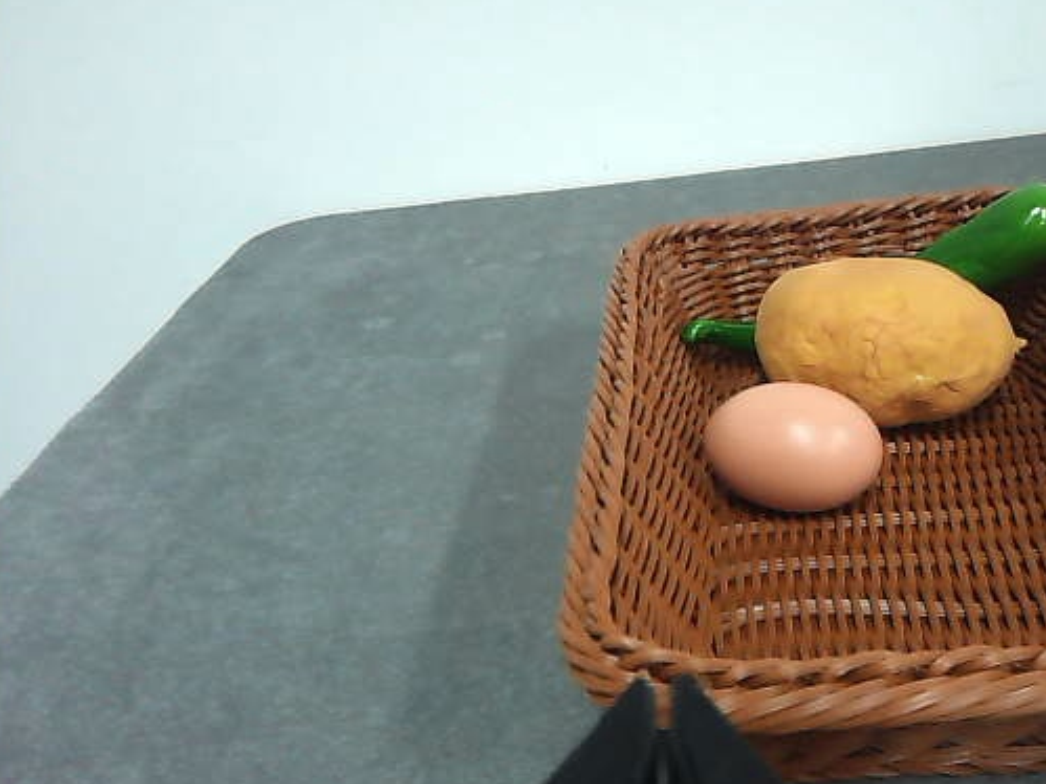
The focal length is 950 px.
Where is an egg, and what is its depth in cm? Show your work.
Position in the image: (795, 445)
Opposite edges: (705, 446), (881, 446)
Apparent size = 881 − 705 = 176 px
True size ≈ 5.8 cm
Depth = focal length × true size / apparent size = 950 × 5.8 / 176 = 31.3 cm
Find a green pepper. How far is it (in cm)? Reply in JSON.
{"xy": [1021, 229], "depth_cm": 37.0}
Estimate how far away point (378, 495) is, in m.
0.382
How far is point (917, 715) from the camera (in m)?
0.191
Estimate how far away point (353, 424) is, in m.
0.433
